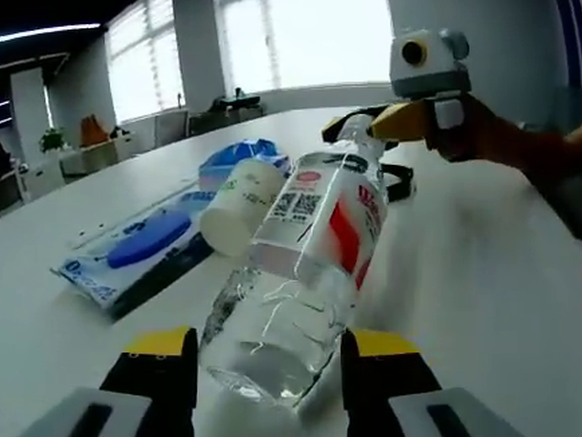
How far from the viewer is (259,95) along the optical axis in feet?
8.38

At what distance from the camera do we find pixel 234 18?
92.12 inches

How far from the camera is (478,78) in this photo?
1.64m

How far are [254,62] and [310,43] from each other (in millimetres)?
619

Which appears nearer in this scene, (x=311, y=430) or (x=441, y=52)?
(x=311, y=430)

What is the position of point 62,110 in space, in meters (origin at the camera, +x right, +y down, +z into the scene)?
(-4.459, -2.030, 3.915)

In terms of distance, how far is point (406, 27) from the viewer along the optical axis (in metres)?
1.73

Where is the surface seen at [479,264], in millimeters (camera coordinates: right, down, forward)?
(160, 42, 201)

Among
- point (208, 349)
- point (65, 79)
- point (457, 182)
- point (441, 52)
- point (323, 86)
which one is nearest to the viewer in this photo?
point (208, 349)

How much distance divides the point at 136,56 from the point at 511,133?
4265 millimetres

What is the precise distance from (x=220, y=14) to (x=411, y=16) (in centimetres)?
192.2

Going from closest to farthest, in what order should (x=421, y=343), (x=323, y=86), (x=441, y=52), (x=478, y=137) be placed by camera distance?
(x=421, y=343)
(x=441, y=52)
(x=478, y=137)
(x=323, y=86)

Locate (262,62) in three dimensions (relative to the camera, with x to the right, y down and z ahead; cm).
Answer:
(-26.8, -150.4, 244.6)

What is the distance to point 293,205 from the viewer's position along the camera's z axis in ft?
0.42

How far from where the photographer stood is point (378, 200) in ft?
0.47

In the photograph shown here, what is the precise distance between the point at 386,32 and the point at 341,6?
1.532ft

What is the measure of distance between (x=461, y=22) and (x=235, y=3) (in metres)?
2.17

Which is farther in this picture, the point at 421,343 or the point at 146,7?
the point at 146,7

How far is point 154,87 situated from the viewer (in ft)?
10.25

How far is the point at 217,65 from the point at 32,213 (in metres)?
2.62

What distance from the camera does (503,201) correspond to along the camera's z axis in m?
0.29

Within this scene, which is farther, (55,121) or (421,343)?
(55,121)

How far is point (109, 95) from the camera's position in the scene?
3.43 metres
